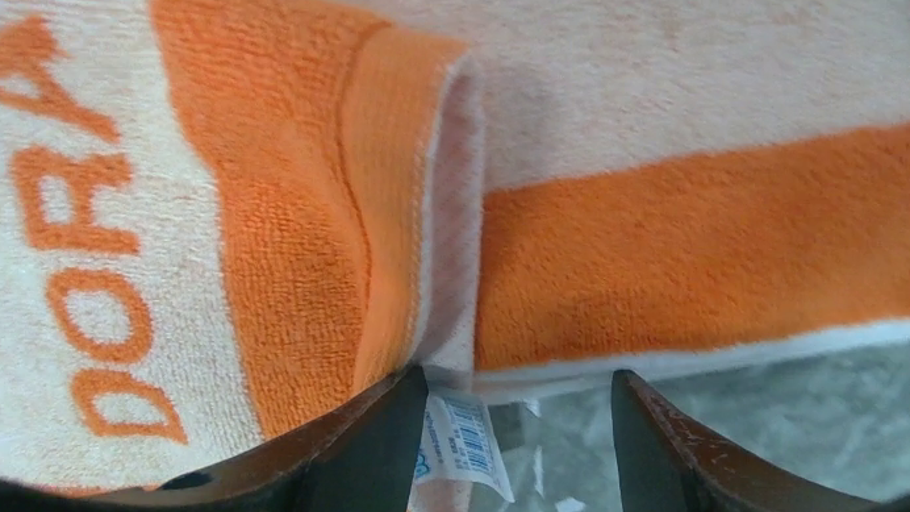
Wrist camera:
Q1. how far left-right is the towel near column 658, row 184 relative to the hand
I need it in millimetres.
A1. 32 mm to the right or so.

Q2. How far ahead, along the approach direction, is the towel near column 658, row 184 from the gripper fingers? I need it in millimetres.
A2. 21 mm forward.

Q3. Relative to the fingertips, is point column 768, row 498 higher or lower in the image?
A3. In the image, point column 768, row 498 appears lower than the fingertips.

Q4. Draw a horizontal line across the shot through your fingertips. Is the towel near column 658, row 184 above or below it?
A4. The towel near column 658, row 184 appears above the fingertips in the shot.

